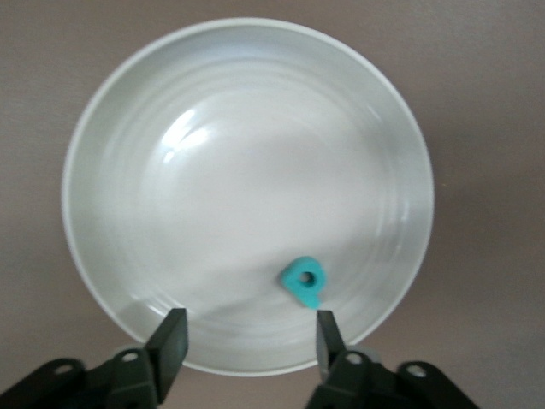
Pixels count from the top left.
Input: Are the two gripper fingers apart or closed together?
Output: The gripper fingers are apart.
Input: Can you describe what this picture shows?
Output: A small teal piece with a hole in it lies in a round whitish dish on a brownish surface, with two black gripper fingers at the bottom edge.
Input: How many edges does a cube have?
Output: A cube has 12 edges.
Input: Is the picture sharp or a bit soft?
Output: The picture is a bit soft and slightly blurry.
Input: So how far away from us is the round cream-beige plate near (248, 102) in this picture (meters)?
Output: Around 0.183 m.
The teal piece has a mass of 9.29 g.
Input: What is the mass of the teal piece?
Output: Its mass is 9.29 g.
